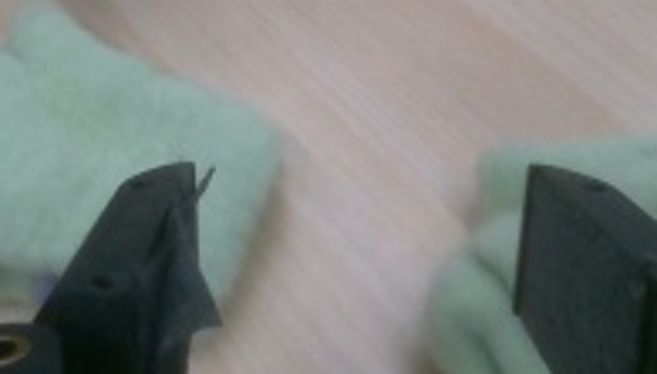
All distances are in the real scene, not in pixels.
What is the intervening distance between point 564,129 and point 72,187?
0.399ft

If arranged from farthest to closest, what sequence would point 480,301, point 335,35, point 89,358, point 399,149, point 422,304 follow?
point 335,35 > point 399,149 > point 422,304 > point 480,301 > point 89,358

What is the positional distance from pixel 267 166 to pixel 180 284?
0.290 ft

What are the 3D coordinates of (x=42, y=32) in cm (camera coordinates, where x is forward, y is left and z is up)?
(18.7, 7.5, 4.1)

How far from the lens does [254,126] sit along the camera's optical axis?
17.6cm

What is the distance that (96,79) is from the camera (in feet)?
0.578

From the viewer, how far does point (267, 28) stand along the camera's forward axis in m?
0.213

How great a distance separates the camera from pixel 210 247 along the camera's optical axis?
0.526 ft

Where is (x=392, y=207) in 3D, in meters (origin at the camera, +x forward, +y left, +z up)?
(0.180, -0.015, -0.005)

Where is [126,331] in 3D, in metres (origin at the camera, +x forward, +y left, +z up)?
(0.069, 0.019, -0.014)

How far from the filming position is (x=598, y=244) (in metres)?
0.083

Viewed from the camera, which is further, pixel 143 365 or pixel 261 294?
pixel 261 294

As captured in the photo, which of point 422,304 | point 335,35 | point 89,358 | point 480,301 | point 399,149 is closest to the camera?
point 89,358

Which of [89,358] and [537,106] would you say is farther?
[537,106]

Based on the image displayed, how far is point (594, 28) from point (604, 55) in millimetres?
10

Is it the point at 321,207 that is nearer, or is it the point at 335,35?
the point at 321,207

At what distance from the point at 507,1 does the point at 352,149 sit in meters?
0.069

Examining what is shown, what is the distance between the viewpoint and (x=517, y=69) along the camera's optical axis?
202mm

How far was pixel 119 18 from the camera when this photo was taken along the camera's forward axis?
0.217 metres

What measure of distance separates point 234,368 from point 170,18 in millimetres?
109

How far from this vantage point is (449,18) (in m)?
0.213

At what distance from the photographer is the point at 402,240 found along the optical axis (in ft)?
0.575

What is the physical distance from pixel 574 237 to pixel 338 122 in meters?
0.111
